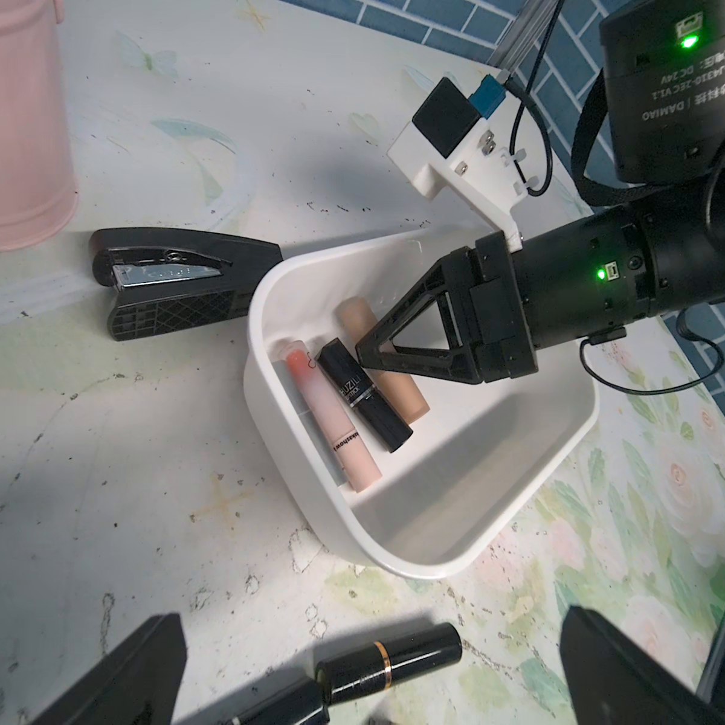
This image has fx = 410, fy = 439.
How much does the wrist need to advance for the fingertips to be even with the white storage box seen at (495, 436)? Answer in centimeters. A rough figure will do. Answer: 21
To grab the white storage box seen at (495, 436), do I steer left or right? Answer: right
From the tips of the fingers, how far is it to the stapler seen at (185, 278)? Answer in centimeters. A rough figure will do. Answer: 19
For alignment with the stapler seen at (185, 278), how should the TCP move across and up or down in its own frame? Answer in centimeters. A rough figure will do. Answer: 10 to the left, then 4 up
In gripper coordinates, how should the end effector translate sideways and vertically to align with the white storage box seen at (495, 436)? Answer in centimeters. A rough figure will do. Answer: 10 to the right, then 9 down
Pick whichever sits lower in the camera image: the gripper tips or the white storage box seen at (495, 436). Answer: the gripper tips
